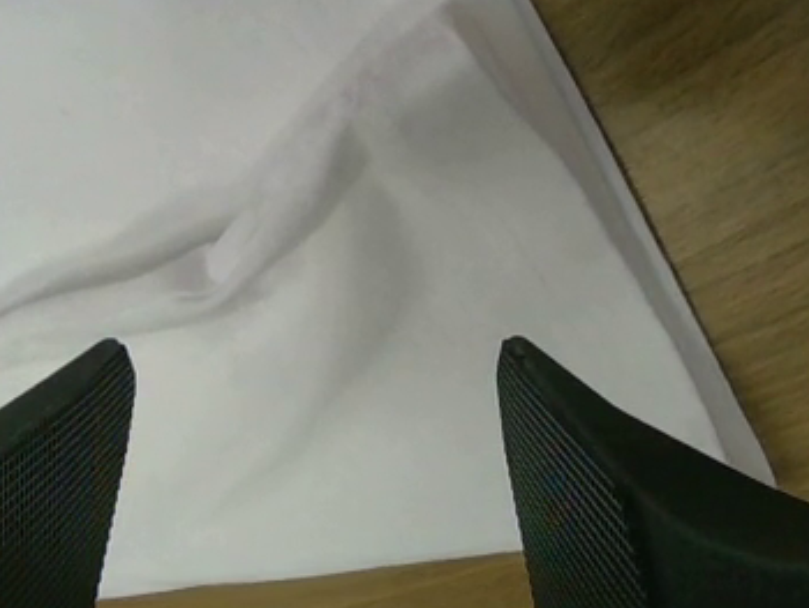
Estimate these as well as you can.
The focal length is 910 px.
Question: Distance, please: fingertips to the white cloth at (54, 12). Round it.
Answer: 5in

